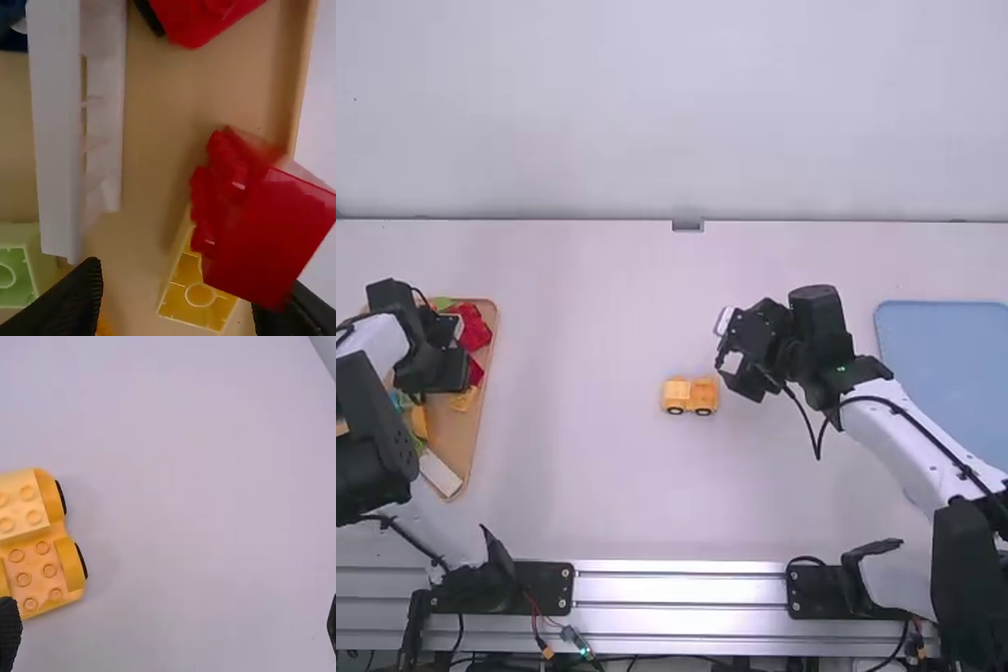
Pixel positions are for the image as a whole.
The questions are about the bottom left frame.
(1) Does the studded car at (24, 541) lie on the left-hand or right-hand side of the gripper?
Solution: That's left.
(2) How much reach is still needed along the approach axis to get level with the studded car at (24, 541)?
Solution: 10.0 centimetres.
